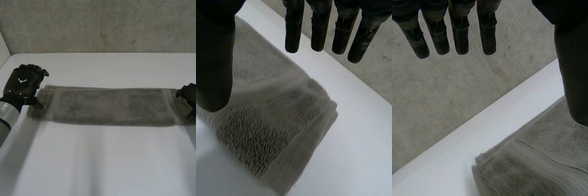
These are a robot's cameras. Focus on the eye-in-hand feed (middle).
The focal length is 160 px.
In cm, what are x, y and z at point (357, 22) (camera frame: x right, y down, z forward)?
(22.0, -26.1, 55.5)

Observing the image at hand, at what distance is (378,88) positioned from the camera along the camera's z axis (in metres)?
0.59

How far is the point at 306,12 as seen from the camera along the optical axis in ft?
2.05

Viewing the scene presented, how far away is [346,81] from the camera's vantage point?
1.637ft

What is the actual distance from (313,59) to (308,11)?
258mm

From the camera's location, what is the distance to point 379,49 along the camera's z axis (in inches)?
21.63

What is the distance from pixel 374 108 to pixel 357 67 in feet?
0.65

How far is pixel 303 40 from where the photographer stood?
1.906 ft

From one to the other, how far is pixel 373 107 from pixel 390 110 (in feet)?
0.35

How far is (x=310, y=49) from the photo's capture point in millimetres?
547

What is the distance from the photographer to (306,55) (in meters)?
0.49

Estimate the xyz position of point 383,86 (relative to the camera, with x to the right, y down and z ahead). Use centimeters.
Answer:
(31.9, -4.2, 57.7)

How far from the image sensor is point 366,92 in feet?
1.72

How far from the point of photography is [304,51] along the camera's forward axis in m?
0.51

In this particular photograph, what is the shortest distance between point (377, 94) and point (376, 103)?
91 mm

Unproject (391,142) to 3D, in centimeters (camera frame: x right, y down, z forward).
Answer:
(23.4, 10.7, 38.8)

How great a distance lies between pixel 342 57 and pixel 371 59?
0.10m

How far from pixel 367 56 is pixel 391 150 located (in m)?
0.34
